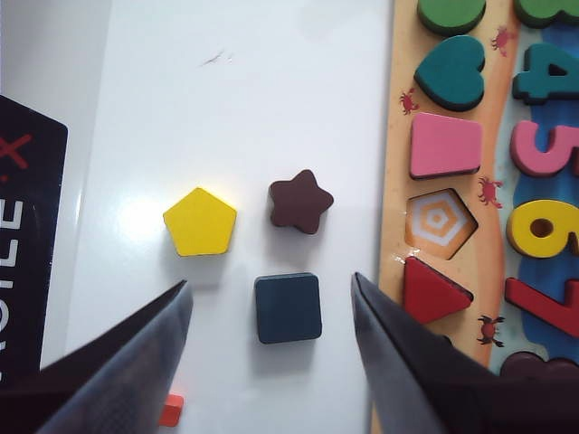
Q: Is the dark navy cube at (286, 297) thinner than 5 cm across?
A: Yes
Q: How far should the dark navy cube at (286, 297) move left/right, up/down and forward/back, in the camera's frame, to reach where the star cut-out at (300, 201) is? In cm, please.
A: Right: 0.7 cm, up: 4.9 cm and forward: 0.4 cm
